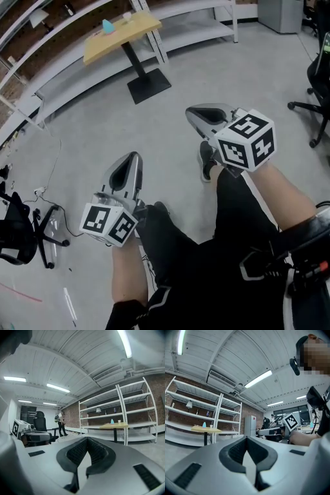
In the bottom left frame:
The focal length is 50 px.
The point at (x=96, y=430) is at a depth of 2415 millimeters.
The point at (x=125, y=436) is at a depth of 1013 millimeters.
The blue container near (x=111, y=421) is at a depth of 1073 millimeters.
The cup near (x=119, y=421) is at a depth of 1004 millimeters.
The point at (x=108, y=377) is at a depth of 1580 millimeters.
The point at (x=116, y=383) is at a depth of 1765 millimeters.
